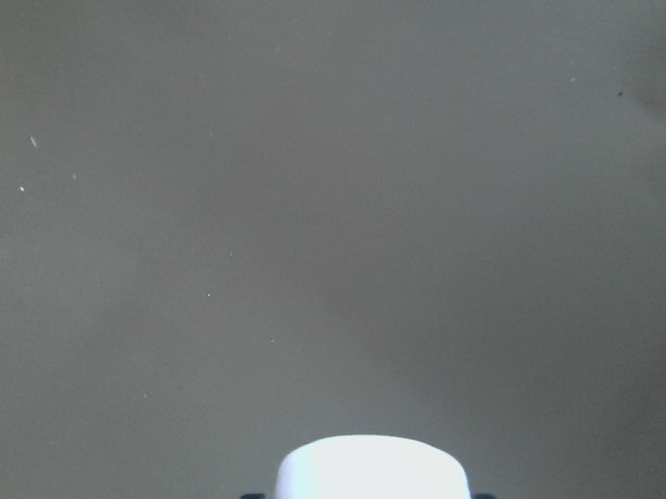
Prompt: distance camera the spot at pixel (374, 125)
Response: 33.7 cm

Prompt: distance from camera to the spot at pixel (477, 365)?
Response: 36.3 cm

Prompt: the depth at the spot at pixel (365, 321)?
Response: 36.4 cm

